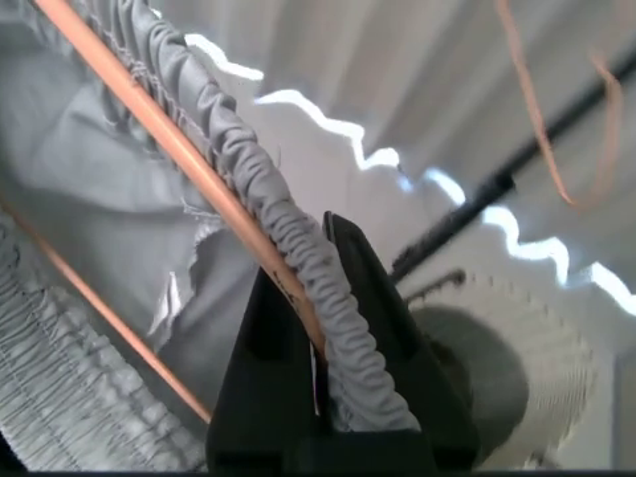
Give the 3D distance separating the surface at (473, 134) and the surface at (469, 110).
(A) 0.2 meters
(B) 0.1 meters
-> B
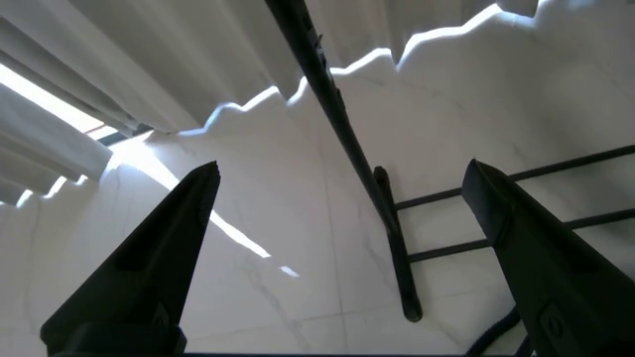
Give the 3D distance separating the surface at (589, 88) and the surface at (373, 43).
(A) 1.2 meters
(B) 0.6 meters
-> B
